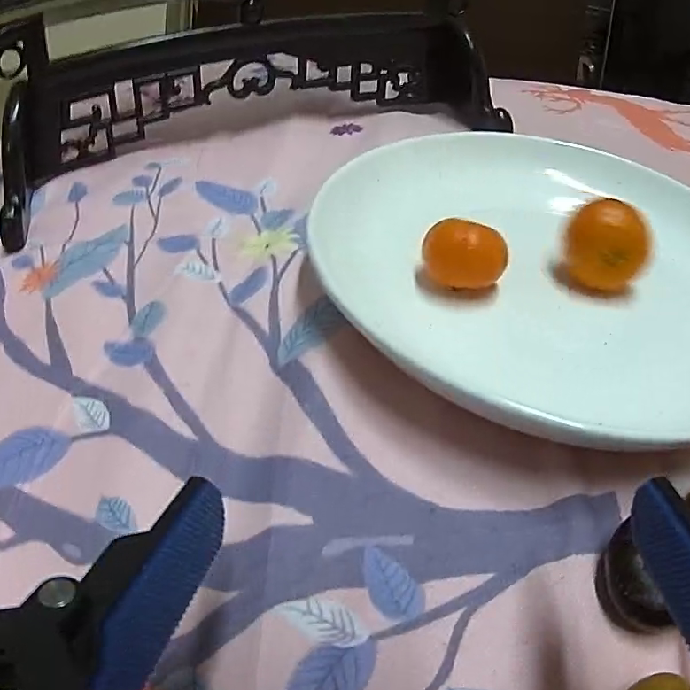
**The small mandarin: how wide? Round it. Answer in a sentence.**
I'd say 4 centimetres.

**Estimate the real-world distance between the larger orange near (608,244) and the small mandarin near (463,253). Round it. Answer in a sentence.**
My estimate is 8 centimetres.

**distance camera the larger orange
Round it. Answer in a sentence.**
Its depth is about 26 centimetres.

